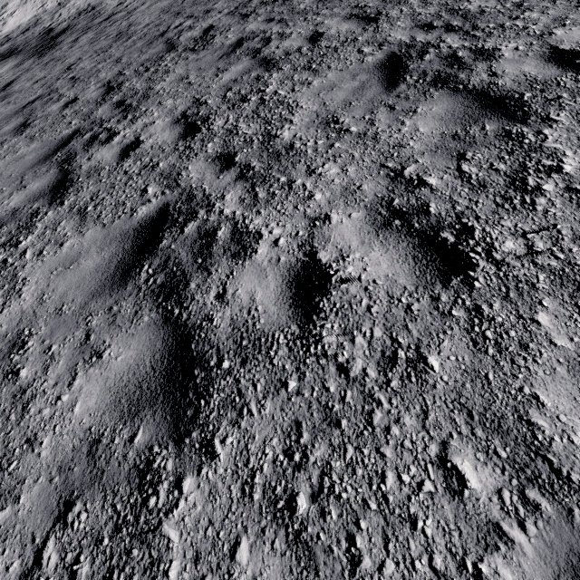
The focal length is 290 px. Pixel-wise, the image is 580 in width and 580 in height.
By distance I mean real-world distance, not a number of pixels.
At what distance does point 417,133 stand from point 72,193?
15.0 ft

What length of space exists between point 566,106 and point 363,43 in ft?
11.2

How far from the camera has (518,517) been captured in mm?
1325

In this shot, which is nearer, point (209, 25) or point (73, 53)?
point (209, 25)

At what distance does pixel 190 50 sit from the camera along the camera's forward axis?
705 cm

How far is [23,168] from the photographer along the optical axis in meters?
5.14

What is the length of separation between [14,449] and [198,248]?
2029mm

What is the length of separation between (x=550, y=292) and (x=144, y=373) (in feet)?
9.39

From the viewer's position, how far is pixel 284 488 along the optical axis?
158 cm

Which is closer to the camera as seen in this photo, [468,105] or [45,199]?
[468,105]

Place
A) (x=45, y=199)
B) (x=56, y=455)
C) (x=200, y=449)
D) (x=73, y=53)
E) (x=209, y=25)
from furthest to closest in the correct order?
(x=73, y=53) > (x=209, y=25) > (x=45, y=199) > (x=56, y=455) > (x=200, y=449)

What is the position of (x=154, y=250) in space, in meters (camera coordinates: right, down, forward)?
(-1.40, -0.41, 2.99)

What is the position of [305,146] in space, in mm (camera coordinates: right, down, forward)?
(191, -1726, 3484)

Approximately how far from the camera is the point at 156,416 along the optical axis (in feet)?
6.47

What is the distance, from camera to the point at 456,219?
7.78ft

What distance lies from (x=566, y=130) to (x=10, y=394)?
5354 mm

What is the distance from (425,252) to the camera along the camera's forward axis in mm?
2256

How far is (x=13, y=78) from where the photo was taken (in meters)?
10.3

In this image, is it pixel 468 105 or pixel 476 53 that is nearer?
pixel 468 105

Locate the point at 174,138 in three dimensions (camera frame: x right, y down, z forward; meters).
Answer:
(-1.76, -2.31, 4.42)

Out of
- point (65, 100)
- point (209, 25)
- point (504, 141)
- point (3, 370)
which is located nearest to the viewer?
point (3, 370)

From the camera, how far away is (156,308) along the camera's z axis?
2.53m

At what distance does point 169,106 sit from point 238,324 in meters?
5.00
